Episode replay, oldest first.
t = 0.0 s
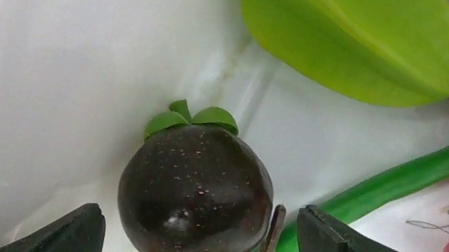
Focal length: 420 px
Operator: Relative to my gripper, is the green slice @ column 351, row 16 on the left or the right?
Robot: Right for the green slice @ column 351, row 16.
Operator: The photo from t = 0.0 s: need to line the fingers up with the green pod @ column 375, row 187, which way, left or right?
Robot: Right!
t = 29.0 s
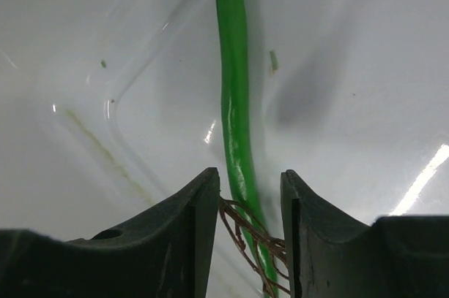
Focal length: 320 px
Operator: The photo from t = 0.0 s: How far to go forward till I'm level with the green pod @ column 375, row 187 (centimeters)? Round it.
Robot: I'd say 3 cm.
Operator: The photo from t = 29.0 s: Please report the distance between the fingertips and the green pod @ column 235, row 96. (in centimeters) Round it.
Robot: It's 4 cm.
